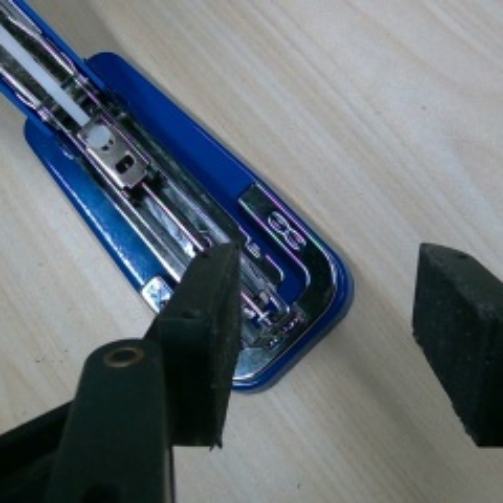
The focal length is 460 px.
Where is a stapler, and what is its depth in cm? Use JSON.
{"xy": [166, 193], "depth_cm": 14.5}
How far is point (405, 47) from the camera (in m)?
0.166
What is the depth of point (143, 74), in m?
0.179
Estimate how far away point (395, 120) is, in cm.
16.2
